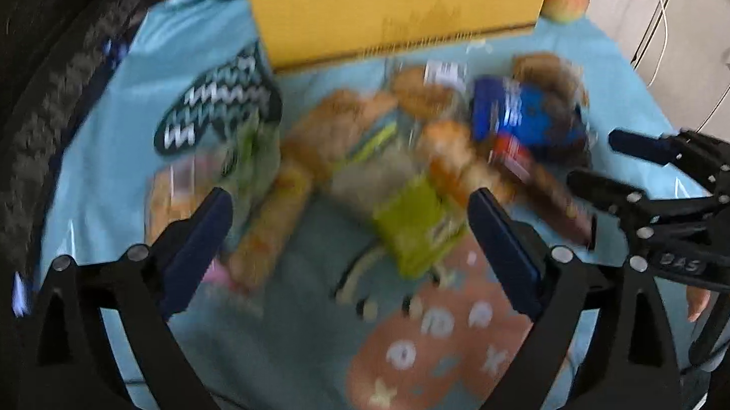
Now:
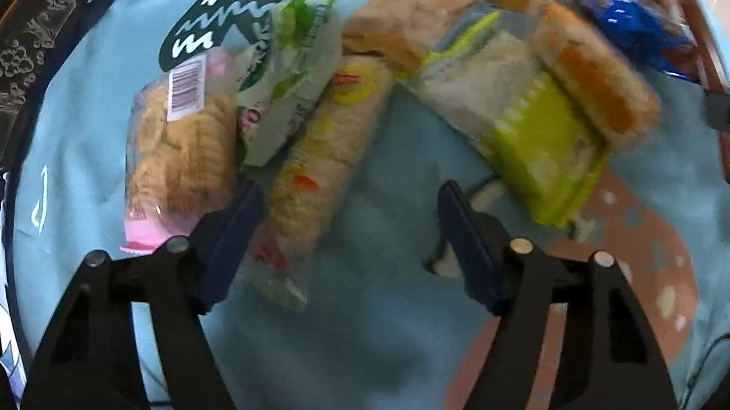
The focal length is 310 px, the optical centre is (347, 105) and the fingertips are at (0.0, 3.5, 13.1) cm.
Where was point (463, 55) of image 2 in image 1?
[362, 163]
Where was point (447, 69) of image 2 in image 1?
[349, 174]
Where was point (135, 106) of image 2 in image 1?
[149, 188]
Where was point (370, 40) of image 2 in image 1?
[300, 152]
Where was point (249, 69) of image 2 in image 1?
[223, 169]
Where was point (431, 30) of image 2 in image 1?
[343, 144]
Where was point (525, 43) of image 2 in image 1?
[411, 151]
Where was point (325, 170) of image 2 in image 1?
[271, 237]
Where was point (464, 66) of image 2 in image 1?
[360, 172]
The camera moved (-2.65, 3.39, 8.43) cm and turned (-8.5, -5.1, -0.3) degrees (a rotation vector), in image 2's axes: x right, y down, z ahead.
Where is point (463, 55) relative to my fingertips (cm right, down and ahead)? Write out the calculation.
Match in image 1: (362, 163)
Lens distortion: too large to triangulate
Estimated depth ≈ 14.9 cm
Right of the camera ≈ 5.9 cm
Down from the camera ≈ -2.5 cm
From the fingertips = (right, down, depth) - fingertips = (5.9, -2.5, 14.9) - (0.0, 3.5, 13.1) = (5.9, -6.0, 1.8) cm
Is that point where the fingertips would close? no
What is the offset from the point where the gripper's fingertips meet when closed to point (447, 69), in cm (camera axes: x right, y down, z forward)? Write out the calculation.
Match in image 1: (349, 174)
Lens distortion: small
Corrected for the turn = (349, 174) rotated by (8.5, 5.1, 0.3) degrees = (376, 127)
Disparity in x = 376 - 447 = -71 px
Pixels from centre = 376 - 347 = 29 px
Depth = (focal length × move right - pixels from centre × move ahead) / disparity = (310 × (-2.65) - 29 × 8.43) / (-71) = (-821.5 - 244.47) / (-71) = -1065.97 / (-71) = 15.0 cm
Right of the camera ≈ 5.1 cm
Down from the camera ≈ -1.8 cm
From the fingertips = (right, down, depth) - fingertips = (5.1, -1.8, 15.0) - (0.0, 3.5, 13.1) = (5.1, -5.3, 1.9) cm
Is that point where the fingertips would close? no
